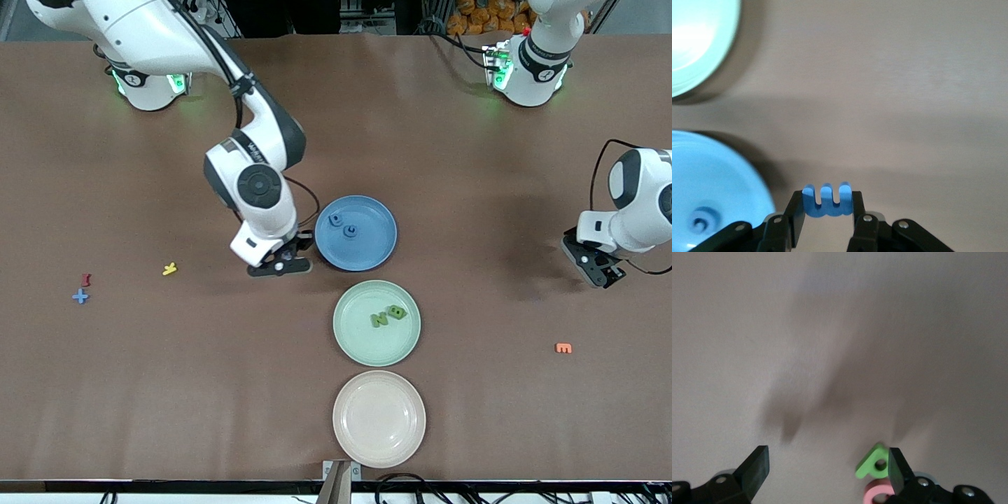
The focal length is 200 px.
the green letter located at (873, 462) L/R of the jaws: right
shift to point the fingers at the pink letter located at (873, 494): right 3.8 cm and down 3.7 cm
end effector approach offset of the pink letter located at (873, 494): 0.7 cm
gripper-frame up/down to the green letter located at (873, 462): down 0.6 cm
